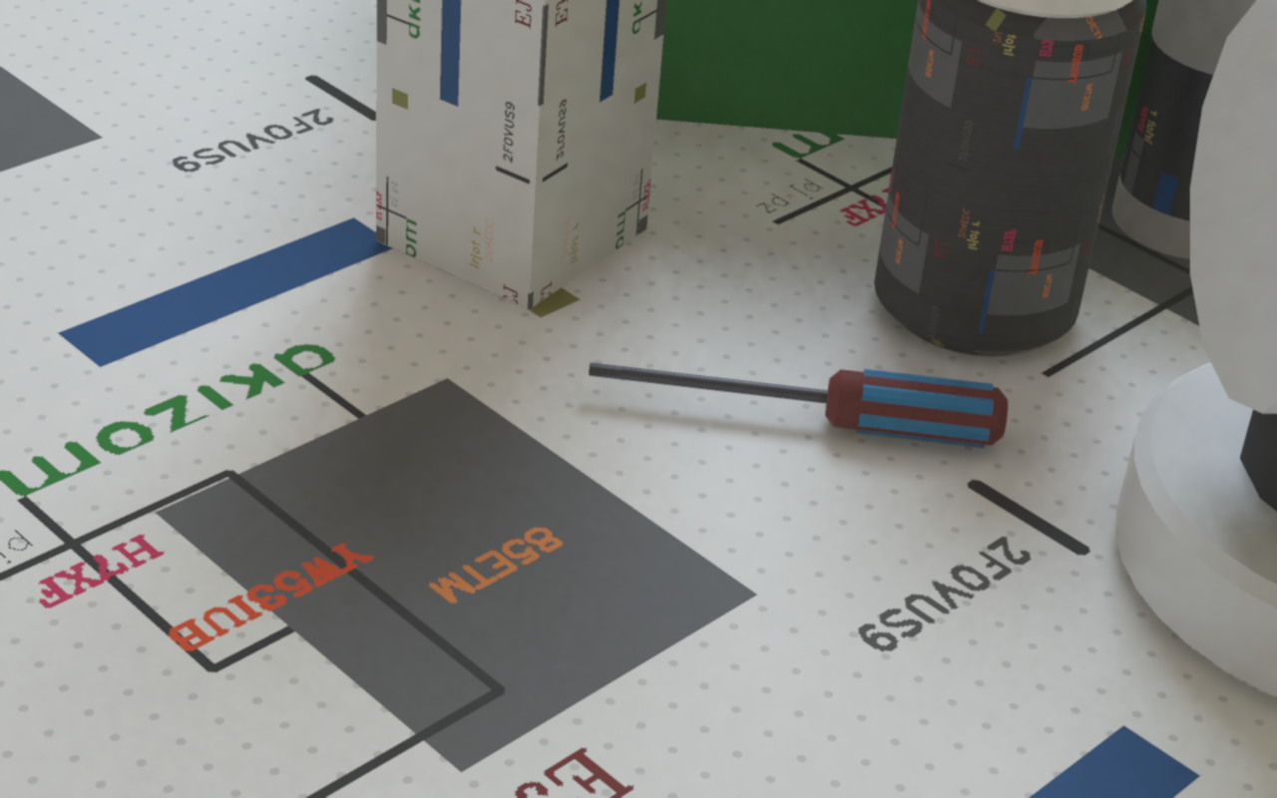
Operator: I need the actual distance from point [1179, 286] to the screwdriver near [869, 401], not the on-screen one.
A) 32.1 cm B) 65.7 cm C) 134.6 cm D) 15.7 cm
Robot: D
Operator: depth from camera for the screwdriver near [869, 401]
A) 17.5 cm B) 34.1 cm C) 9.0 cm D) 66.6 cm
Robot: D
Operator: Point [887, 222] is it farther from camera than point [1181, 588]?
A) No B) Yes
Robot: B
